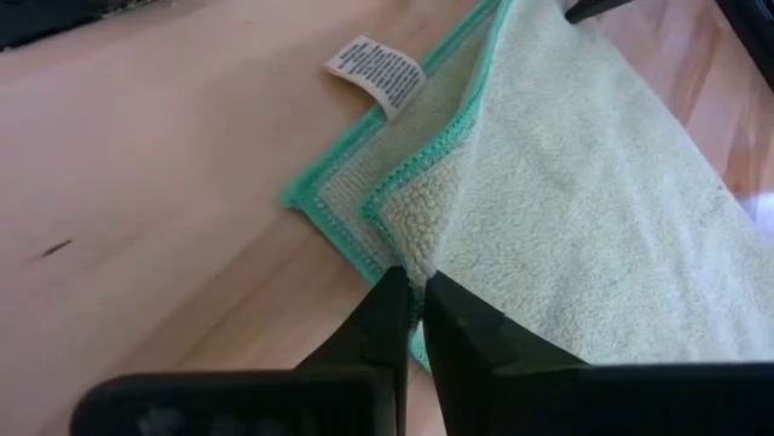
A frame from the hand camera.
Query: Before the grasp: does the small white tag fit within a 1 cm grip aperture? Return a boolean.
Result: false
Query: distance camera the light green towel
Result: Its depth is about 15.6 cm.
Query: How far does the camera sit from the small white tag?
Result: 13.0 cm.
